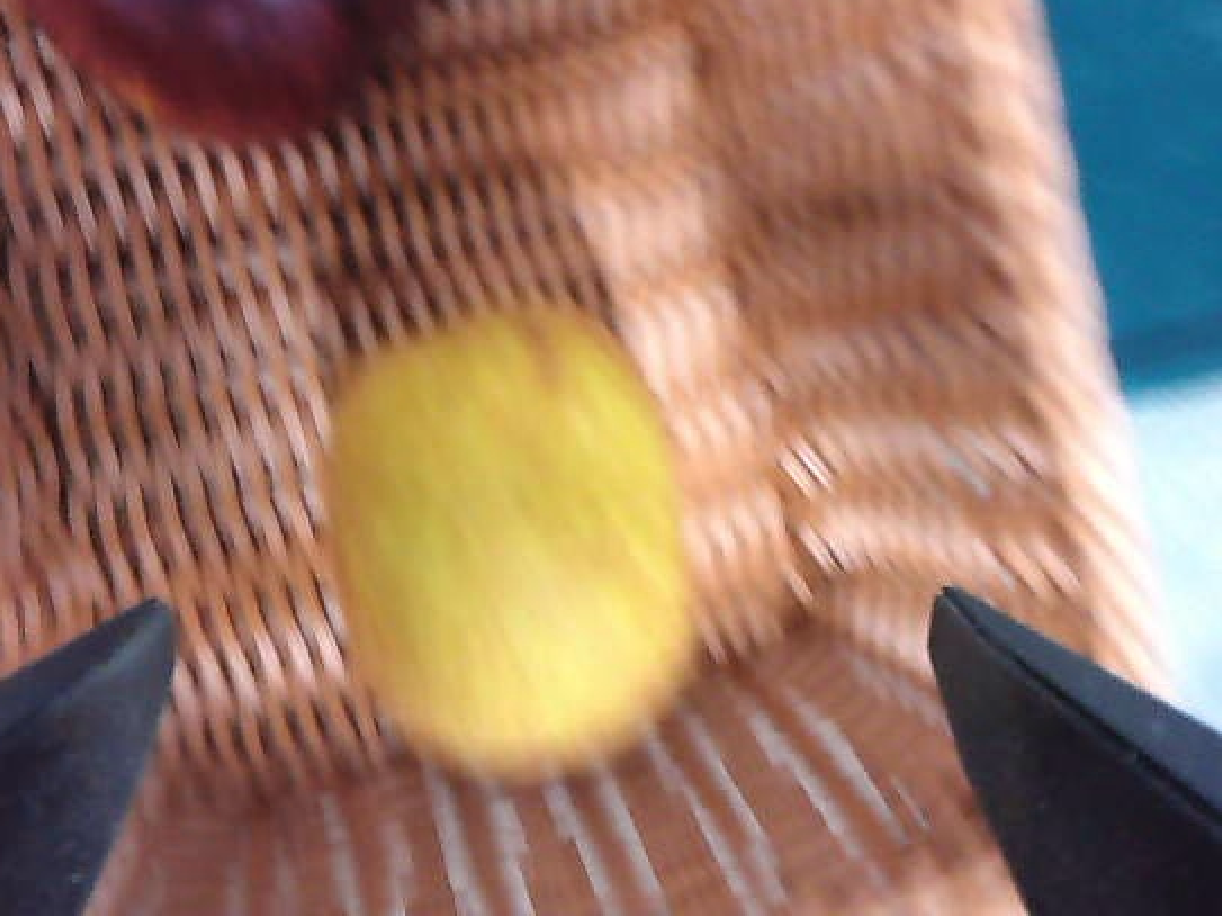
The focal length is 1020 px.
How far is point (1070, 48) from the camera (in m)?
0.214
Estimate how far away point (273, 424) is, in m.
0.188
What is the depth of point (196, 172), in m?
0.183
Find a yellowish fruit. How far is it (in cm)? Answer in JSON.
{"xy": [507, 536], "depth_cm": 14.4}
